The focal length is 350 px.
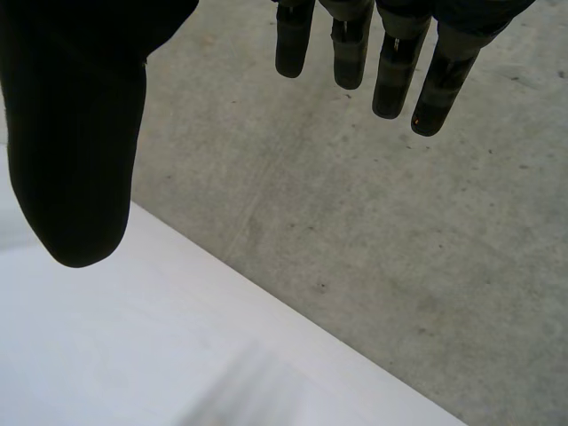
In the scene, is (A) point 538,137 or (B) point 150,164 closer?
(A) point 538,137

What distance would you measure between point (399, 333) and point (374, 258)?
15.0 centimetres

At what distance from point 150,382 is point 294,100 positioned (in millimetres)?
538

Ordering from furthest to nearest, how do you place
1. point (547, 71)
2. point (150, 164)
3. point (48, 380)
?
point (150, 164), point (547, 71), point (48, 380)

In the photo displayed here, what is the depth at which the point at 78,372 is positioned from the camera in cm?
36.6

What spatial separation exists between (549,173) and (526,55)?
0.20 meters

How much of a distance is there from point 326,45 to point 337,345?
22.68 inches

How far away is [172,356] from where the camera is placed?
0.45 m

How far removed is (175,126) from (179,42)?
18.3 cm

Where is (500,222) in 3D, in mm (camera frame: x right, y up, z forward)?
(377, -21, 597)

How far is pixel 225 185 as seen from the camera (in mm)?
753

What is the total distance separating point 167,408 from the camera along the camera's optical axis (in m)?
0.38

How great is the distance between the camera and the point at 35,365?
0.35m

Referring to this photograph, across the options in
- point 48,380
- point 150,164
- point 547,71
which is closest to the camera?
point 48,380

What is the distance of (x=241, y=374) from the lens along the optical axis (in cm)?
47.6

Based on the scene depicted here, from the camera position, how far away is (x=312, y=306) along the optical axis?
2.340ft

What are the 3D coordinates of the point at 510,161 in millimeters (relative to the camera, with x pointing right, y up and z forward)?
(387, 81, 584)

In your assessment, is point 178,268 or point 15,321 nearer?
point 15,321

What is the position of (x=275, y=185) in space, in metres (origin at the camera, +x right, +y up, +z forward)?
(-0.011, 0.051, 0.718)

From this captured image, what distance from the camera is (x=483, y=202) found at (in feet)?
1.98

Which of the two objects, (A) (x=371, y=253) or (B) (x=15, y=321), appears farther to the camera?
(A) (x=371, y=253)

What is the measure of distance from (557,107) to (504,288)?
0.31 metres

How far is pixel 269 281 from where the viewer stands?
739 millimetres
